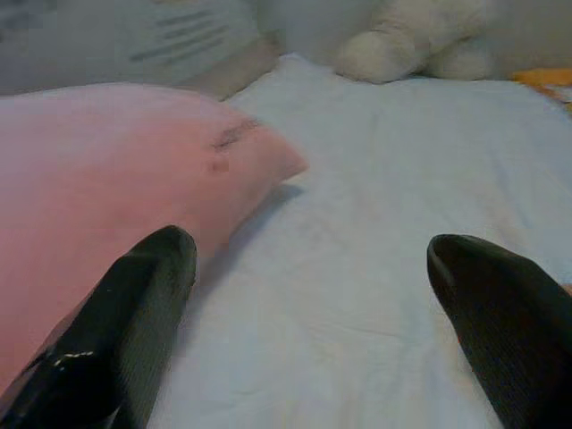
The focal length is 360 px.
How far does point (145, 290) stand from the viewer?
68 millimetres

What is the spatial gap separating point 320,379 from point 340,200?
246mm

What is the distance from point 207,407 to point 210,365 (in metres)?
0.029

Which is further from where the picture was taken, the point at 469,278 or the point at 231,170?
the point at 231,170

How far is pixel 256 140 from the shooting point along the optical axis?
13.87 inches

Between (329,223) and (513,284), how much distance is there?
344 millimetres

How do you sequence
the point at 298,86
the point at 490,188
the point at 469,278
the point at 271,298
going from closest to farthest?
1. the point at 469,278
2. the point at 271,298
3. the point at 490,188
4. the point at 298,86

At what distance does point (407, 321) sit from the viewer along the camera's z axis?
30.2 centimetres

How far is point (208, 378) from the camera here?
25.2 cm

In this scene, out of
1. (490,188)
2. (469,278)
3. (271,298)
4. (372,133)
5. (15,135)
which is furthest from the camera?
(372,133)

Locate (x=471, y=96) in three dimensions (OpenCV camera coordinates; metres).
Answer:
(0.453, -0.287, 0.880)

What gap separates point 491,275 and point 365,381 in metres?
0.210

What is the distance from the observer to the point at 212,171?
0.280 m

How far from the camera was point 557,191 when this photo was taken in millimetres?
500

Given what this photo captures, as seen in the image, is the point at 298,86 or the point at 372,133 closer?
the point at 372,133

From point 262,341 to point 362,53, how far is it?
869mm

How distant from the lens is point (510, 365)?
69 millimetres

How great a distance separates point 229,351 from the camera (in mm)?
269

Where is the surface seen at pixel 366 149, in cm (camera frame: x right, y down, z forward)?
(13.2, -10.5, 59.1)

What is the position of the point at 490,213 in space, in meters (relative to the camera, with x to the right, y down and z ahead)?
(0.252, -0.001, 0.446)

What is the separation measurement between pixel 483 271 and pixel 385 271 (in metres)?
0.281

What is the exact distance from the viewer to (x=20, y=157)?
220 mm

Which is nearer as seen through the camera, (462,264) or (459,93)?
(462,264)
